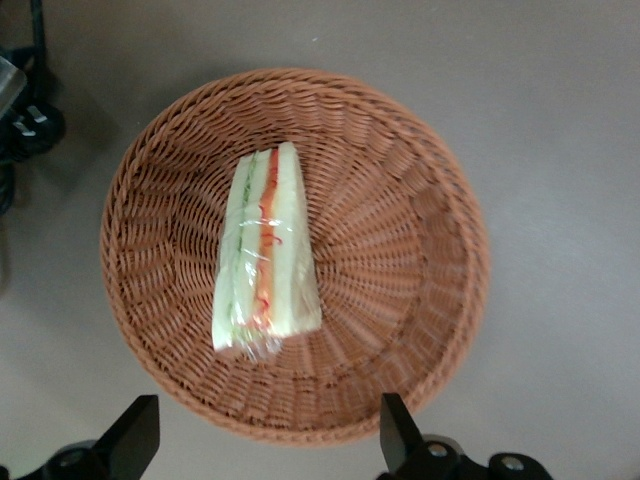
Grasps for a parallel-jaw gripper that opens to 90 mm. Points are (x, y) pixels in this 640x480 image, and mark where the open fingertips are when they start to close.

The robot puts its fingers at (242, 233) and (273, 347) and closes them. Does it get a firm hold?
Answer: No

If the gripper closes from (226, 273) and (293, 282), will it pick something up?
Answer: No

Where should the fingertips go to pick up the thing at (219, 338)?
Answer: [[199, 267], [321, 289]]

